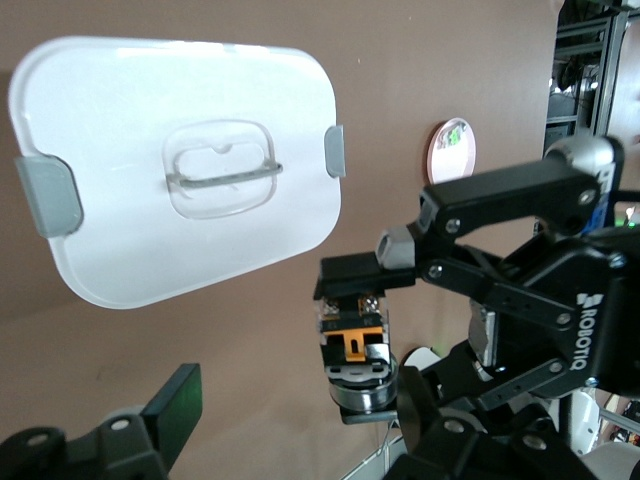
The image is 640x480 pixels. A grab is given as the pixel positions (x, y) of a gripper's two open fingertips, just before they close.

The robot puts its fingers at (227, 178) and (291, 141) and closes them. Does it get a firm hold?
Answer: No

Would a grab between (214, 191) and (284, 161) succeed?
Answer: Yes

